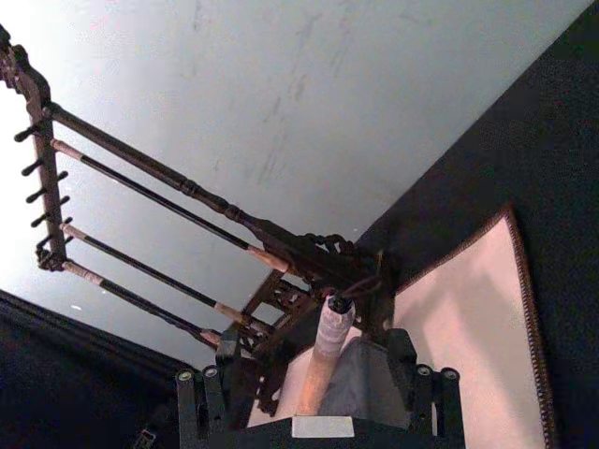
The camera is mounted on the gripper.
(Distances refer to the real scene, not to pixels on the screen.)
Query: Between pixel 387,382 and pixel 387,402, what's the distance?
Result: Just about 1.5 cm.
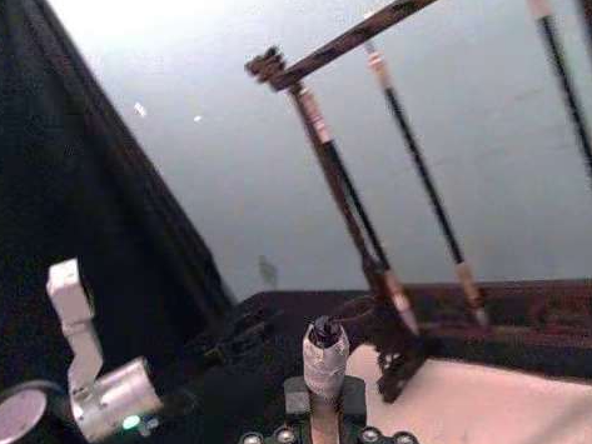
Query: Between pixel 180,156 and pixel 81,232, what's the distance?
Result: Just about 25.6 cm.
